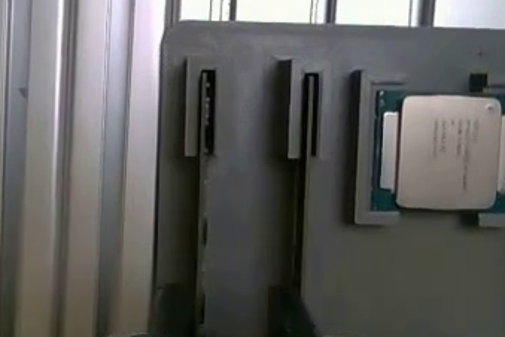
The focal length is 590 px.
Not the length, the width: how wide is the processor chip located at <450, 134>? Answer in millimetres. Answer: 39 mm.
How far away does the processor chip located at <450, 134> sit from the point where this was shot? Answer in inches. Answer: 8.4 in.
